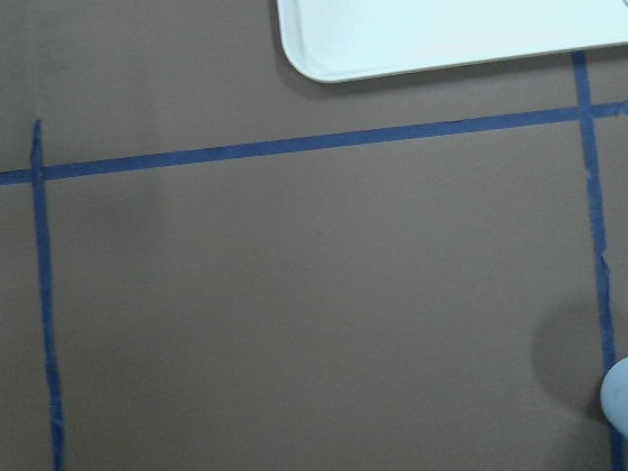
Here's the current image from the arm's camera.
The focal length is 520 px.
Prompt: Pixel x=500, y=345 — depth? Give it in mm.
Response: That's 375mm.

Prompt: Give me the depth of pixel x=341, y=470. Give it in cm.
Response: It's about 37.1cm away.

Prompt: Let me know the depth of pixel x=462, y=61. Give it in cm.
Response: 37.1cm.

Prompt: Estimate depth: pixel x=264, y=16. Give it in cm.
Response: About 38.0cm.

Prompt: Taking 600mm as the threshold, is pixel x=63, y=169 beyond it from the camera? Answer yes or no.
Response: No

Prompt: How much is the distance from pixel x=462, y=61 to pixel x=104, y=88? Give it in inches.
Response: Close to 10.1in.

